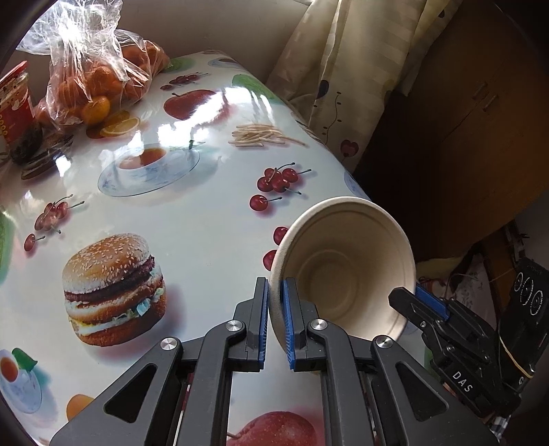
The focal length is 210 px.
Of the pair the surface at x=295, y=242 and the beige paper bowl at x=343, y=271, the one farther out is the beige paper bowl at x=343, y=271.
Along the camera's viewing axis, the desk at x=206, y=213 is 0.176m out.
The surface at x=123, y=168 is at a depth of 0.164m.
